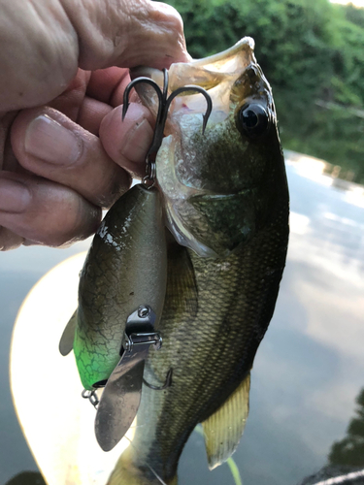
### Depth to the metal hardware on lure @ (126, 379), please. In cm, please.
About 12.3 cm.

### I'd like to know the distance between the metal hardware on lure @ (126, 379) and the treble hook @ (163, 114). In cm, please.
About 6.3 cm.

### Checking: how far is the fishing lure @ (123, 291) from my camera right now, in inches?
About 4.5 in.

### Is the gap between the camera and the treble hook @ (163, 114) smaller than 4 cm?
No.

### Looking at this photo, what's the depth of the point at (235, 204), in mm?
About 119 mm.

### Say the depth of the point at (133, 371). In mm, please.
About 123 mm.

